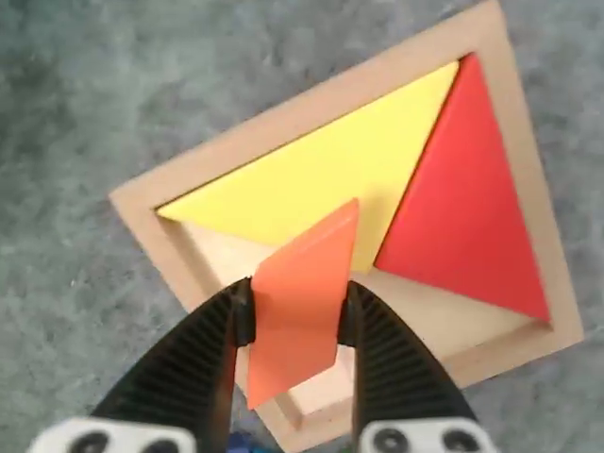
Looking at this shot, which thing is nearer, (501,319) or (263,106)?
(263,106)

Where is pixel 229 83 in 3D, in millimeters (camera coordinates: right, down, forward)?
(-20, -42, 129)

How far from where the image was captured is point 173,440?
7.3 centimetres

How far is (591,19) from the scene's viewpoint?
0.429 ft

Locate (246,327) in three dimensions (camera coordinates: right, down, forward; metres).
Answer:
(-0.013, 0.029, 0.115)

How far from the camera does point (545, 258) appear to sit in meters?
0.15

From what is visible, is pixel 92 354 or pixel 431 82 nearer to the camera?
pixel 431 82

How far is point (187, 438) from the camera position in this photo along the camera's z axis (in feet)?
0.24

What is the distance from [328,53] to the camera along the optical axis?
128 millimetres

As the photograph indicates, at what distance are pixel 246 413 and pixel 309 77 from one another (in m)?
0.13

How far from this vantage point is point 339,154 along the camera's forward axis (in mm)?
129

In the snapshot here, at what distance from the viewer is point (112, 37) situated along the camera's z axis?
123 millimetres

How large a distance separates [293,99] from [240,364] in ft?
0.31

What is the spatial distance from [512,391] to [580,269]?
5.9 centimetres

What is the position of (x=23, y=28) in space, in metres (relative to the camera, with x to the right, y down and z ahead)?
(-0.077, -0.054, 0.120)

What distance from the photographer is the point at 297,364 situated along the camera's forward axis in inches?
5.21

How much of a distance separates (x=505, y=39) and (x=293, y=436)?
6.16 inches

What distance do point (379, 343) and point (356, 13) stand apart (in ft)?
0.30

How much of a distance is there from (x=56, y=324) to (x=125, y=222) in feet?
0.18

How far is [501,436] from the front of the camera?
0.626 feet
